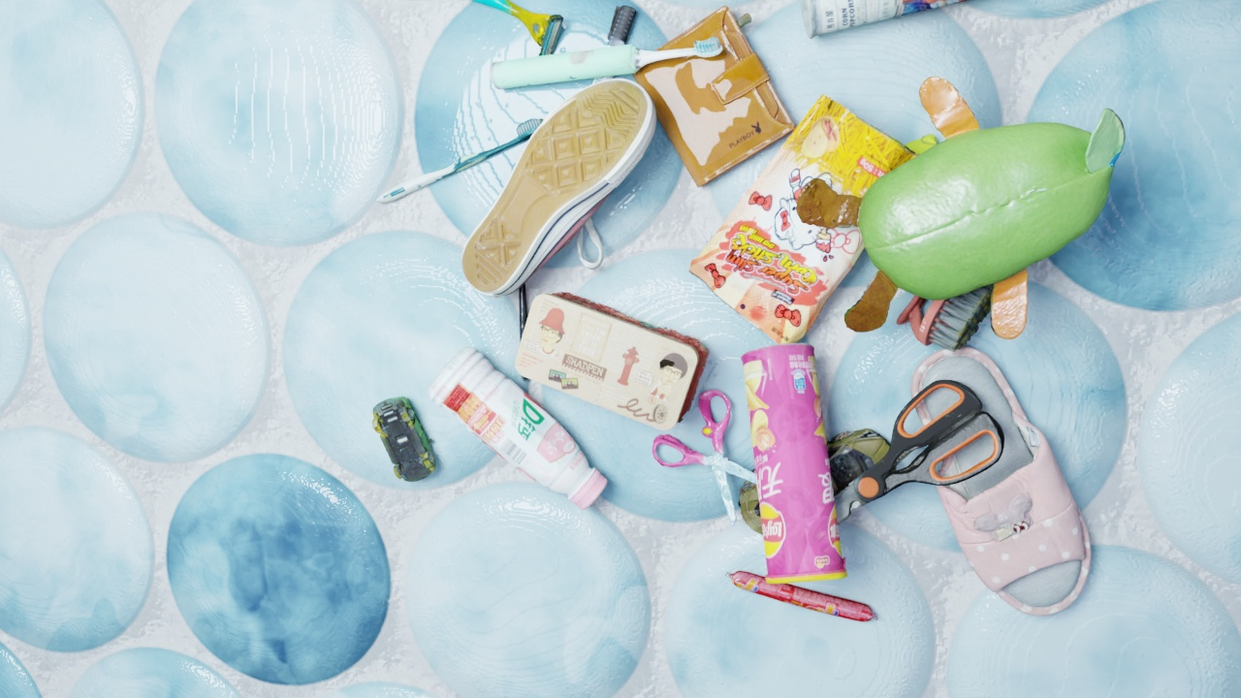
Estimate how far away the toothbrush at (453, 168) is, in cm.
88.0
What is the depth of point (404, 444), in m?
0.905
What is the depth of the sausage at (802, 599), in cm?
89.3
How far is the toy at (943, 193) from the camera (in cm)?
73.2
